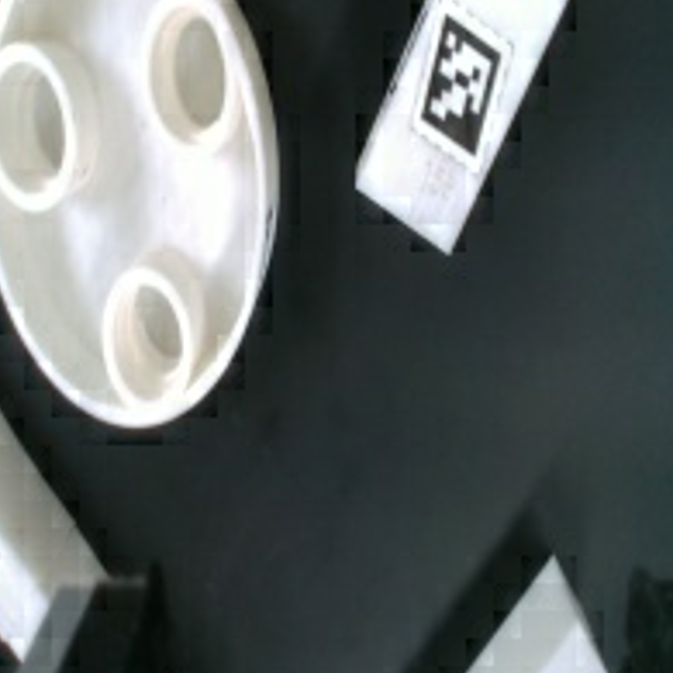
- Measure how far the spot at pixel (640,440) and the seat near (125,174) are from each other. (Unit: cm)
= 22.2
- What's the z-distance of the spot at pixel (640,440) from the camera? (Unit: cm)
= 23.0
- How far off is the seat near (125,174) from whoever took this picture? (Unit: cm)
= 22.0
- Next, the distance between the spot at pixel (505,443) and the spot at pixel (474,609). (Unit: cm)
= 4.7
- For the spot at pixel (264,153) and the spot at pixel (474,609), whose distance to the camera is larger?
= spot at pixel (474,609)
